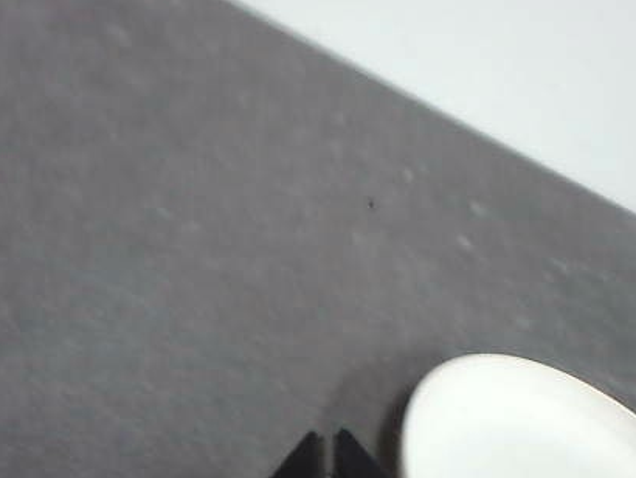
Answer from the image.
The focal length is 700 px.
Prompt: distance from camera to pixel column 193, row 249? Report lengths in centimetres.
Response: roughly 34.7 centimetres

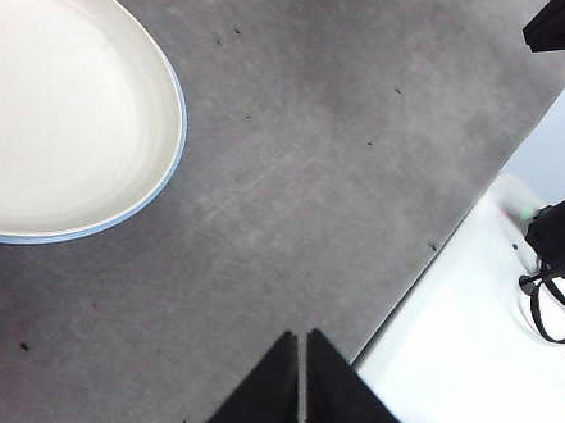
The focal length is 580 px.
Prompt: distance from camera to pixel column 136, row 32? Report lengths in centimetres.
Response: roughly 39.0 centimetres

